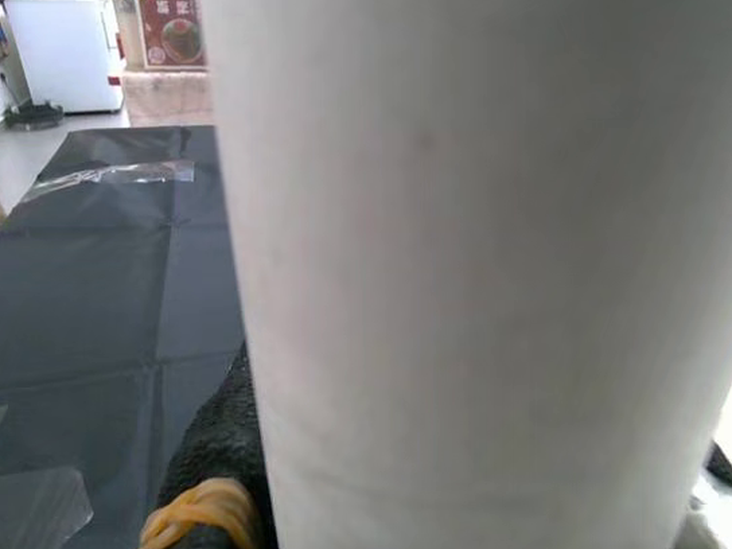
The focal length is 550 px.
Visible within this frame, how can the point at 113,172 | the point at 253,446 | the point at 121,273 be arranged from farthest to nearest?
1. the point at 113,172
2. the point at 121,273
3. the point at 253,446

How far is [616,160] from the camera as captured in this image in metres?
0.039

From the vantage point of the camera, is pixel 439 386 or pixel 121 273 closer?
pixel 439 386

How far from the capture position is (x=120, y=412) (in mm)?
324

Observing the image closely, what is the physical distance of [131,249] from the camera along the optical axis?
0.491 meters

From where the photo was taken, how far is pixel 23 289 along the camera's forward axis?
43.5 cm

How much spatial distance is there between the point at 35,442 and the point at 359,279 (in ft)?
1.078

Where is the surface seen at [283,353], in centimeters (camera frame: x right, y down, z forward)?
(-0.8, 0.8, 5.4)

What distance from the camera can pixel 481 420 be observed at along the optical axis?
0.158 feet

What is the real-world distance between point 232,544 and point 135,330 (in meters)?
0.361

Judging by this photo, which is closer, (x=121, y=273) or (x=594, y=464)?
(x=594, y=464)

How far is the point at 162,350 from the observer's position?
372 mm

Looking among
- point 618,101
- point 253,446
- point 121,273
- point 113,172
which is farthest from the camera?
point 113,172

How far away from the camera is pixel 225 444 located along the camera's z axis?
0.219ft

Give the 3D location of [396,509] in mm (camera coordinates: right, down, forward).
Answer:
(3, 23, 54)

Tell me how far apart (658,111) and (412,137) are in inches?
0.68

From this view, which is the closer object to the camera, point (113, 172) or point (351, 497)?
point (351, 497)

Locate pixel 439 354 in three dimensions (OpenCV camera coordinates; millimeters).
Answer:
(6, 7, 46)

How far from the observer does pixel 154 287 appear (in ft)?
1.441

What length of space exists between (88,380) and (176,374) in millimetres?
55

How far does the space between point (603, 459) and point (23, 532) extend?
0.293 meters

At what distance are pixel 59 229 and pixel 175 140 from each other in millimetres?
279

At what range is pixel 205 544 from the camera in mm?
61
